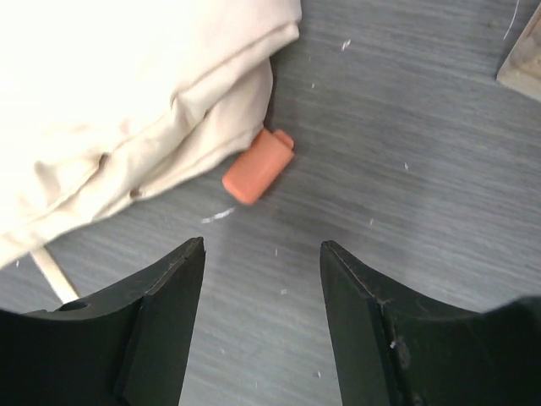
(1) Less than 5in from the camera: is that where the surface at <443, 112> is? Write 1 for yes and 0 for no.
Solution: 0
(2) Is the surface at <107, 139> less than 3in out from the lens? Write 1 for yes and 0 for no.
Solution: 0
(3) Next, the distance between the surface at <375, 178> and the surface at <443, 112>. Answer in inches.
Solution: Best guess: 1.9in.
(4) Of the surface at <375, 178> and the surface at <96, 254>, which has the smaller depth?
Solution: The surface at <375, 178> is the nearer one.
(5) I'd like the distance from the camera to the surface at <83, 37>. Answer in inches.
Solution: It's 6.8in away.
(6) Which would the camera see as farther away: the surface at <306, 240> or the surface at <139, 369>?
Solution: The surface at <306, 240> is further.
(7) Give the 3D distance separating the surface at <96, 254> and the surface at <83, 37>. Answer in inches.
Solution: They're about 5.3in apart.
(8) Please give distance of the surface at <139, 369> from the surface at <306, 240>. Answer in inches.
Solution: My estimate is 5.2in.
